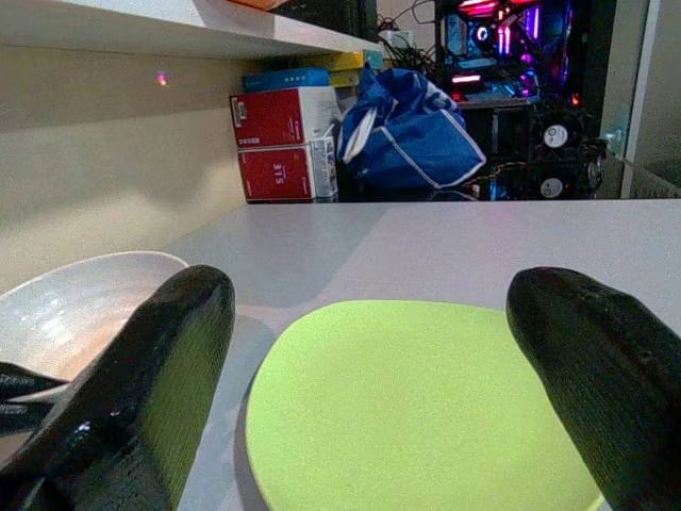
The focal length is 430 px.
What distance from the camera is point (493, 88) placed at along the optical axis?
1083 millimetres

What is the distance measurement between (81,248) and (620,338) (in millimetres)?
587

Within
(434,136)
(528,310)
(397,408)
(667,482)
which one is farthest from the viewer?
(434,136)

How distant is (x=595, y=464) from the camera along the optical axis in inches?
2.93

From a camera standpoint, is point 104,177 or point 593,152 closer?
point 104,177

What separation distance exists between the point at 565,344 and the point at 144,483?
0.074m

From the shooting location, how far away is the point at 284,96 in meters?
0.768

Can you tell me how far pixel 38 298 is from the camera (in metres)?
0.313

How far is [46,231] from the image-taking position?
1.602 ft

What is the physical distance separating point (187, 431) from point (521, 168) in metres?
0.921

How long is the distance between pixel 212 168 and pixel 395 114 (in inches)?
13.76

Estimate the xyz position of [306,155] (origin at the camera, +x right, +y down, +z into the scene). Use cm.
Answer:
(-5.7, -17.0, 78.7)

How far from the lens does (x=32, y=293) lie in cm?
31.0

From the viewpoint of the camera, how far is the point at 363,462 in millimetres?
218

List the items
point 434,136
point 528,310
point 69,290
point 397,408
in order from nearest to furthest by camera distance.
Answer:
1. point 528,310
2. point 397,408
3. point 69,290
4. point 434,136

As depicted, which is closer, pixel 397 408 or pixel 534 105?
pixel 397 408

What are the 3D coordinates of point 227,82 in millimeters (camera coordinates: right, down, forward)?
(-206, -310, 800)

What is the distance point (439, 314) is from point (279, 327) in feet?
0.443

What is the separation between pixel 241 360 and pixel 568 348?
0.280 m

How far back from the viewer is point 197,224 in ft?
2.416

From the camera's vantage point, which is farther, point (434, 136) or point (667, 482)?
point (434, 136)

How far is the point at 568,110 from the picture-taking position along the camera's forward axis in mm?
855

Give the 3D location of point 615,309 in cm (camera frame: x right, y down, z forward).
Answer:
(4.8, 1.0, 7.3)
